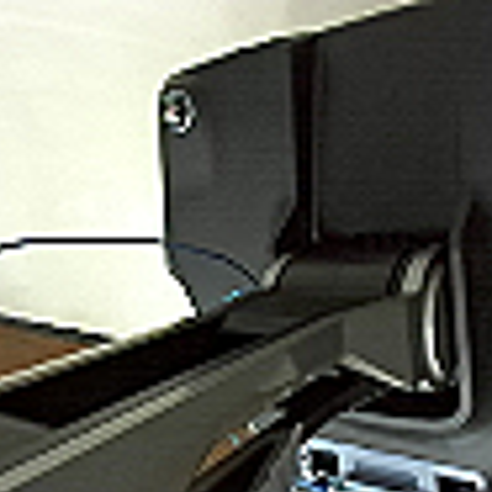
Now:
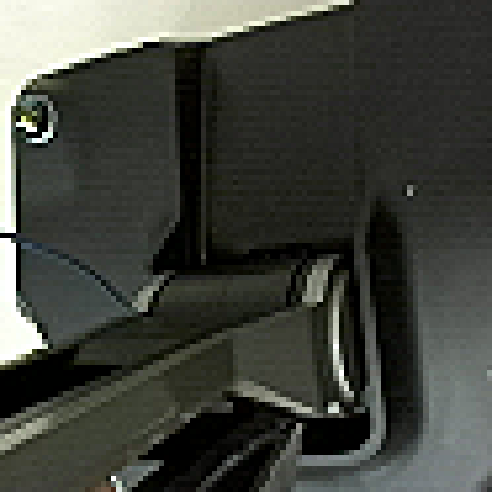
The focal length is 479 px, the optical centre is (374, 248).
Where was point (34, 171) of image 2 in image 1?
[178, 158]
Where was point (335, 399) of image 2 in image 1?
[426, 377]
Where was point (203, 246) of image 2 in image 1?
[315, 226]
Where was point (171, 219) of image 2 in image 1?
[289, 206]
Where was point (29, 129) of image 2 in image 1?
[172, 120]
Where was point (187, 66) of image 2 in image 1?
[302, 61]
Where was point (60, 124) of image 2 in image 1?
[197, 115]
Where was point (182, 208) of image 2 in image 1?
[298, 196]
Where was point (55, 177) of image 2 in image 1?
[194, 162]
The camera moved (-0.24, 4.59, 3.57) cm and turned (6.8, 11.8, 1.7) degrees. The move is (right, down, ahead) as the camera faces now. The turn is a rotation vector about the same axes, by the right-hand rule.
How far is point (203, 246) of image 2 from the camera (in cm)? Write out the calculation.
Same point in image 1: (315, 226)
Lens distortion: small
With the camera's turn undone = (315, 226) rotated by (-6.8, -11.8, -1.7) degrees = (211, 287)
Shift in y = 287 - 246 = 41 px
Pixels from centre = 287 - 248 = 39 px
Depth = (focal length * move down - pixels from centre * move ahead) / shift = (479 * 4.59 - 39 * 3.57) / 41 = (2198.61 - 139.23) / 41 = 2059.38 / 41 = 50.2 cm
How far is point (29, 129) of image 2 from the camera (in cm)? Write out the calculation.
Same point in image 1: (172, 120)
Lens distortion: small
With the camera's turn undone = (172, 120) rotated by (-6.8, -11.8, -1.7) degrees = (47, 176)
Shift in y = 176 - 129 = 47 px
Pixels from centre = 176 - 248 = -72 px
Depth = (focal length * move down - pixels from centre * move ahead) / shift = (479 * 4.59 - (-72) * 3.57) / 47 = (2198.61 - (-257.04)) / 47 = 2455.65 / 47 = 52.2 cm
